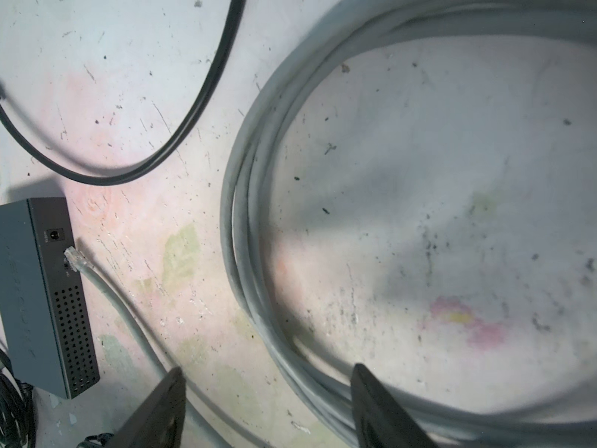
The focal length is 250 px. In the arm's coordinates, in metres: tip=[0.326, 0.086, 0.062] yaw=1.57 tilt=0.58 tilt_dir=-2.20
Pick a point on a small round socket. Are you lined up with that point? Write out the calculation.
Small round socket: at (54, 234)
Spot straight below the gripper: (302, 323)
Error right in the picture ≈ -0.209 m
Error up in the picture ≈ 0.034 m
Picture right, in the arm's axes = (cos(yaw), sin(yaw)) = (cos(1.57), sin(1.57)) = (0.001, 1.000)
Picture up, in the arm's axes = (-sin(yaw), cos(yaw)) = (-1.000, 0.001)
Move = error right · picture right + error up · picture up = -0.209 · (0.001, 1.000) + 0.034 · (-1.000, 0.001) = (-0.034, -0.209) m
Goal = tip + move = (0.326, 0.086) + (-0.034, -0.209) = (0.292, -0.123) m
Length of the move = √((-0.034)² + (-0.209)²) = 0.212 m
Lined up (within 0.02 m)? 0.212 ≥ 0.02, so no
